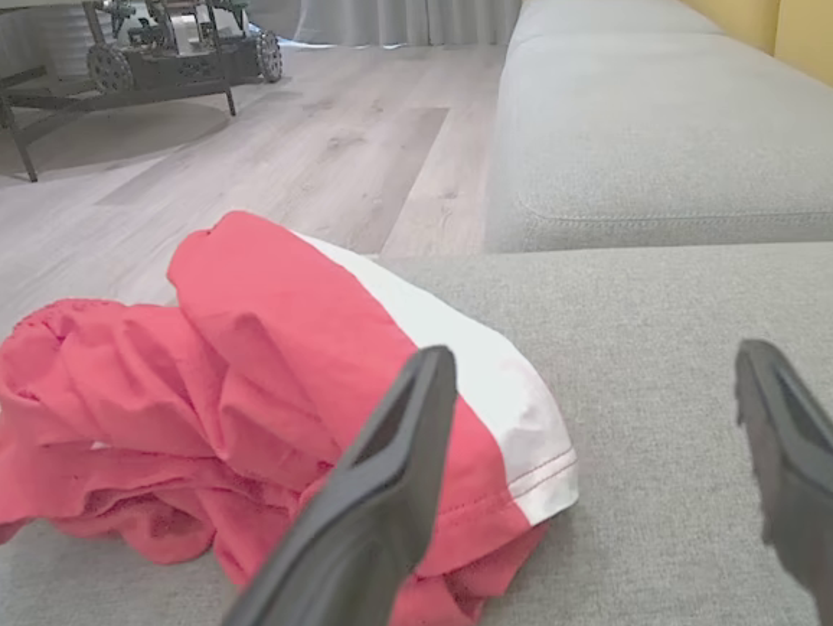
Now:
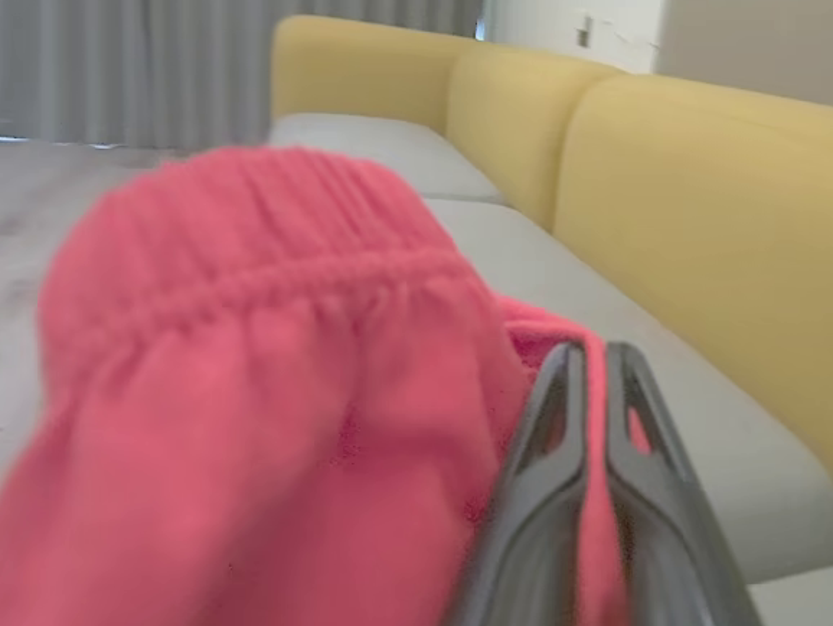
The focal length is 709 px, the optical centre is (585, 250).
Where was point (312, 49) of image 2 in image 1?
out of view
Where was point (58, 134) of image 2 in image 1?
[356, 39]
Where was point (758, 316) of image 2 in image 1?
out of view
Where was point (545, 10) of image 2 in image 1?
out of view
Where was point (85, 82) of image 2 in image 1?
out of view
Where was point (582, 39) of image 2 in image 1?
out of view
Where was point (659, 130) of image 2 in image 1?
out of view
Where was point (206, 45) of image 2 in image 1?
out of view
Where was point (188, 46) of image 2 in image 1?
out of view
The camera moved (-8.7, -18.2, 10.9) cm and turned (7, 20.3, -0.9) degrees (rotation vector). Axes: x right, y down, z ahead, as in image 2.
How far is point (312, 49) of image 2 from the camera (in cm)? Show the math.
Same point in image 1: out of view, so can't triangulate
Estimated depth ≈ 221.8 cm
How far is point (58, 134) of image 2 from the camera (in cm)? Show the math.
Same point in image 1: (356, 39)
Lens distortion: too large to triangulate
Estimated depth ≈ 260.5 cm
